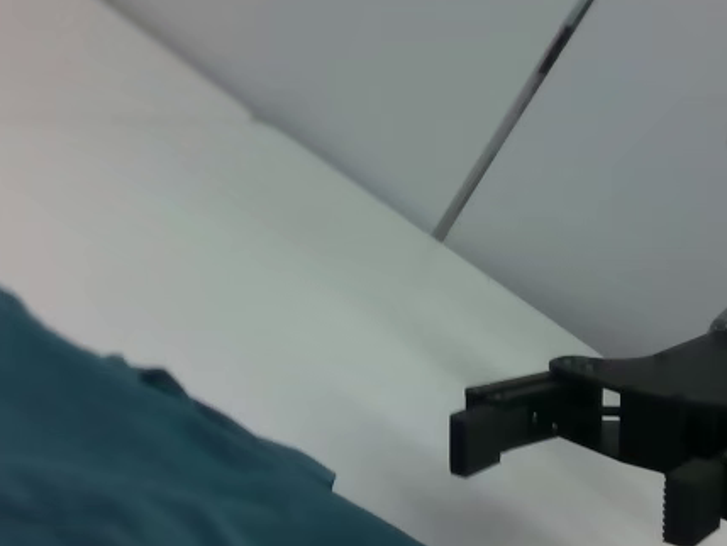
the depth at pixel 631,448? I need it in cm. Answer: 35 centimeters, roughly.
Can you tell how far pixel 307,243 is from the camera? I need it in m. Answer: It's about 0.68 meters away.
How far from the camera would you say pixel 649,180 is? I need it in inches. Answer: It's about 31 inches away.
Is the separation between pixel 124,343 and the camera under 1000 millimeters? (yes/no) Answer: Yes.
